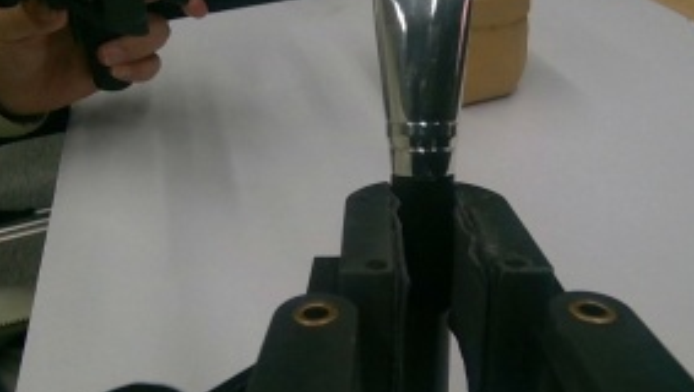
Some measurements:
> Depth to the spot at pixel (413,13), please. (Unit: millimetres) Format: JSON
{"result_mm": 80}
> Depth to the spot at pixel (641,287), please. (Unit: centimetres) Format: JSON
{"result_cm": 23.9}
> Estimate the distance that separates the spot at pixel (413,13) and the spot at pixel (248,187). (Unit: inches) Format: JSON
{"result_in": 9.8}
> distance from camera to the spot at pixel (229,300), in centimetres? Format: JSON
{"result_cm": 25.7}
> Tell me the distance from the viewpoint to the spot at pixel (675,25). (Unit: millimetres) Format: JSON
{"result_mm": 423}
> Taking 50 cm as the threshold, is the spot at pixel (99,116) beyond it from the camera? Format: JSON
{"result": false}
